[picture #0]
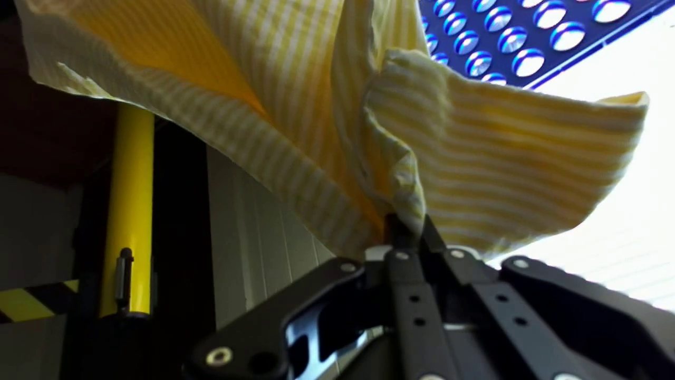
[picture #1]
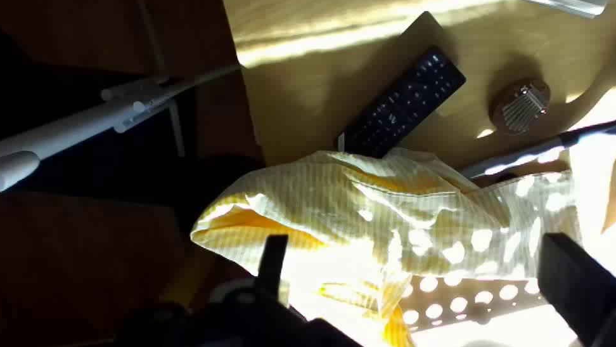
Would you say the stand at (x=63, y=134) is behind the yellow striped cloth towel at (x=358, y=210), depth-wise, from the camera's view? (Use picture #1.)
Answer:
Yes
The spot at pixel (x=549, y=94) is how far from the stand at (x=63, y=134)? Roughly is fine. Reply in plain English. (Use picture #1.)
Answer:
It's about 619 millimetres.
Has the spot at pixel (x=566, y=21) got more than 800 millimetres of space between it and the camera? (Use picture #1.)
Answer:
No
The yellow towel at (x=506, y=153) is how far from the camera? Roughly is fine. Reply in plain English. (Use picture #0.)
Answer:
Looks like 172 millimetres.
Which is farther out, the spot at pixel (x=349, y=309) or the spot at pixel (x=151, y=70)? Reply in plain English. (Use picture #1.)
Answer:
The spot at pixel (x=151, y=70) is deeper.
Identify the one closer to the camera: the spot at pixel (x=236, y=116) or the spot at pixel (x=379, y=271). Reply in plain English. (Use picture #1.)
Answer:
Closer: the spot at pixel (x=379, y=271)
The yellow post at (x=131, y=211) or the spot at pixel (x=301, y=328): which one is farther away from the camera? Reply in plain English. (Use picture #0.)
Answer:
I'd go with the yellow post at (x=131, y=211).
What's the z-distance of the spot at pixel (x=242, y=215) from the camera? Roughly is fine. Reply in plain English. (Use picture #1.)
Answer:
Roughly 531 millimetres.
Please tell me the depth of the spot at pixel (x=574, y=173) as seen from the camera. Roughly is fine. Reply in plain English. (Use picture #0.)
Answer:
Looks like 170 millimetres.
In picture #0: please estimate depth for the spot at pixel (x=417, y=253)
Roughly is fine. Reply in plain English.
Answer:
133 millimetres from the camera.
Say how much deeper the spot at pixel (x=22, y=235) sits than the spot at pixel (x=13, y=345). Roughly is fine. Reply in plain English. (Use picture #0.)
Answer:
Just about 260 millimetres.
